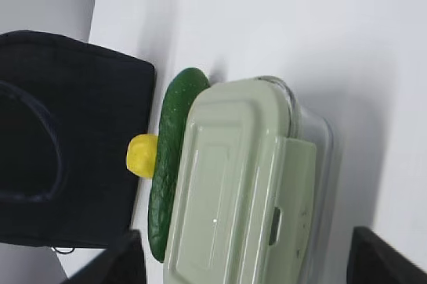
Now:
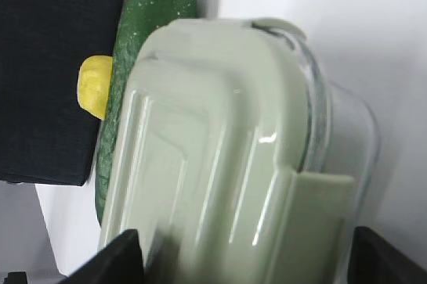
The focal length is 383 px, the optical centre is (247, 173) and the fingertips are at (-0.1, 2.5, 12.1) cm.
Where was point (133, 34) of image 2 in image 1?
[173, 110]
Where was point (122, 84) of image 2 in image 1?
[168, 141]
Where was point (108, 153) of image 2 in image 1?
[159, 191]
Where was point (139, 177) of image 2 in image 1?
[198, 169]
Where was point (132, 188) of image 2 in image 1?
[193, 174]
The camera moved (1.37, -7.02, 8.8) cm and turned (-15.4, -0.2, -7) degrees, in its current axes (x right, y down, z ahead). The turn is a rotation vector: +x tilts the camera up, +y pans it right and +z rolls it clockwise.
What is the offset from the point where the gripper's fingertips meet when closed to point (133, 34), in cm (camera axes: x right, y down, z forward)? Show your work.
Same point in image 1: (173, 110)
Lens distortion: small
With the camera's turn undone = (173, 110) rotated by (15.4, 0.2, 7) degrees = (183, -13)
Shift in x = 183 − 133 = 50 px
Pixels from centre = 183 − 247 = -64 px
Depth = (focal length × move right − pixels from centre × move ahead) / shift = (383 × 1.37 − (-64) × 8.8) / 50 = (524.71 − (-563.2)) / 50 = 1087.91 / 50 = 21.8 cm
Right of the camera = (x − centre x) × depth / focal length = (133 − 247) × 21.8 / 383 = -6.5 cm
Down from the camera = (y − centre y) × depth / focal length = (34 − 173) × 21.8 / 383 = -7.9 cm
From the fingertips = (right, down, depth) − fingertips = (-6.5, -7.9, 21.8) − (-0.1, 2.5, 12.1) = (-6.4, -10.4, 9.7) cm
Between the fingers? no
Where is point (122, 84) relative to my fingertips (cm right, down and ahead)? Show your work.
Same point in image 1: (168, 141)
Lens distortion: small
With the camera's turn undone = (168, 141) rotated by (15.4, 0.2, 7) degrees = (176, 22)
Shift in y = 22 − 84 = -62 px
Pixels from centre = 22 − 173 = -151 px
Depth = (focal length × move down − pixels from centre × move ahead) / shift = (383 × (-7.02) − (-151) × 8.8) / (-62) = (-2688.66 − (-1328.8)) / (-62) = -1359.86 / (-62) = 21.9 cm
Right of the camera = (x − centre x) × depth / focal length = (122 − 247) × 21.9 / 383 = -7.1 cm
Down from the camera = (y − centre y) × depth / focal length = (84 − 173) × 21.9 / 383 = -5.1 cm
From the fingertips = (right, down, depth) − fingertips = (-7.1, -5.1, 21.9) − (-0.1, 2.5, 12.1) = (-7.0, -7.6, 9.8) cm
Between the fingers? no
